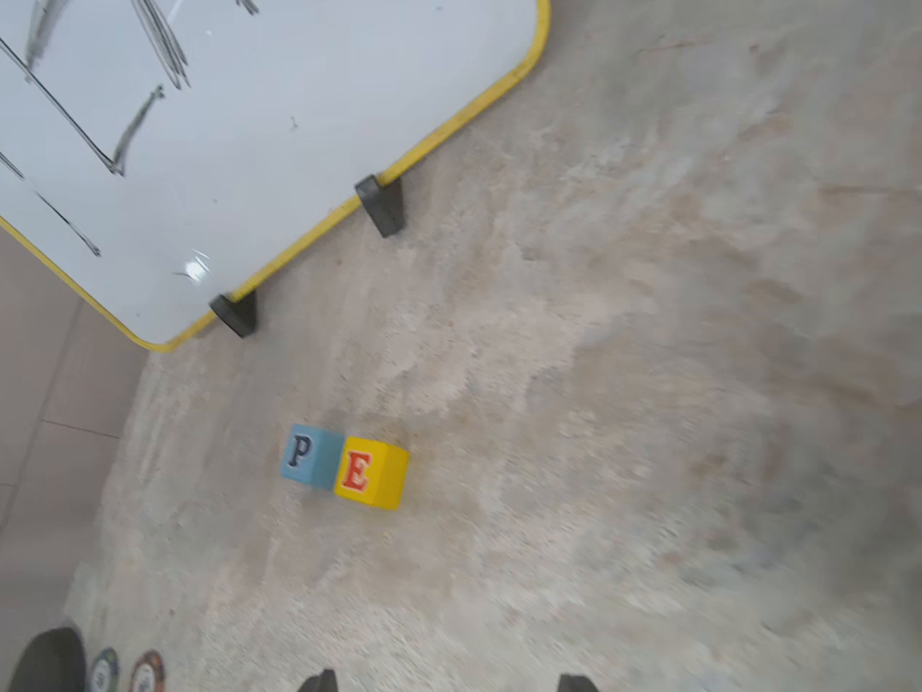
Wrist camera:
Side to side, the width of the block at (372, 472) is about 3.5 cm.
